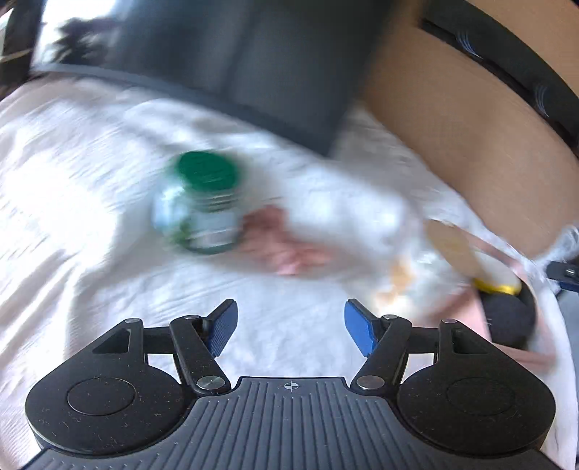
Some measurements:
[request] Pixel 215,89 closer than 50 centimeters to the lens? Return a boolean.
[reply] True
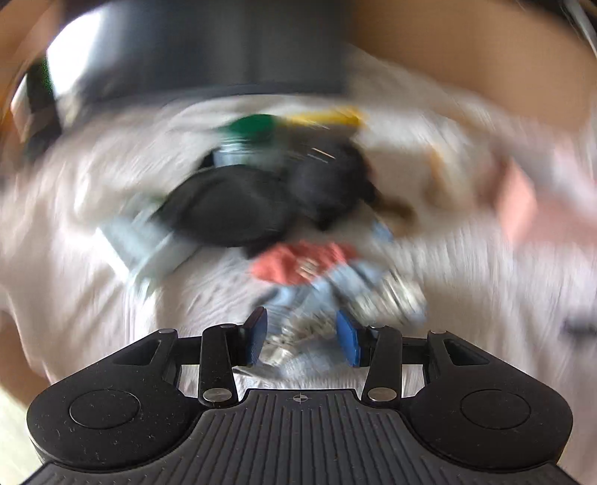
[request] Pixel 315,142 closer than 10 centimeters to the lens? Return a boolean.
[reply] False
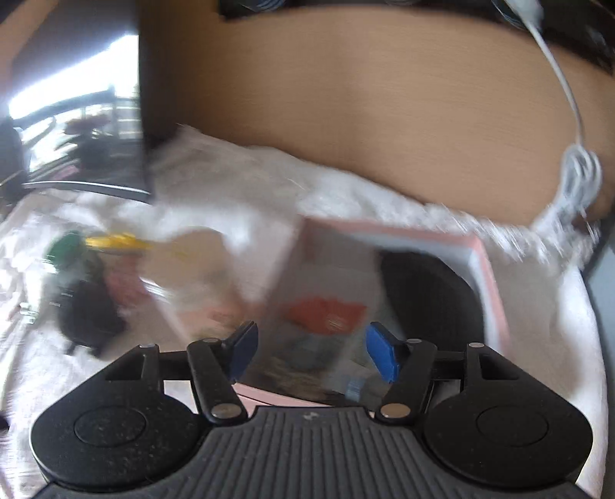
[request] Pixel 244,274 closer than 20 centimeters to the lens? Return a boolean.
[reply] False
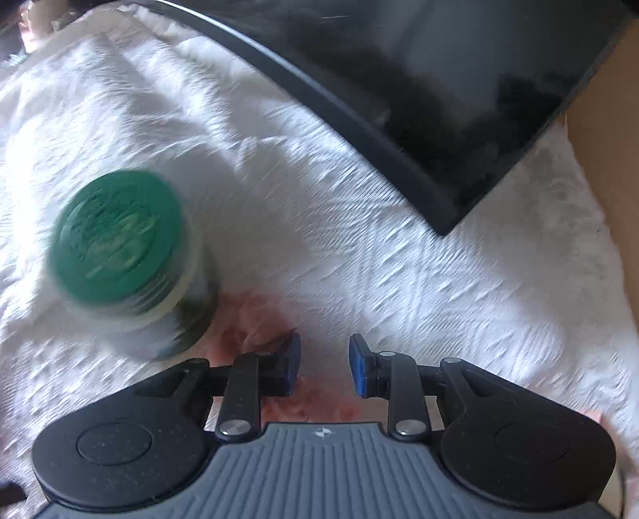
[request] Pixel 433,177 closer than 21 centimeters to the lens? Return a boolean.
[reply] True
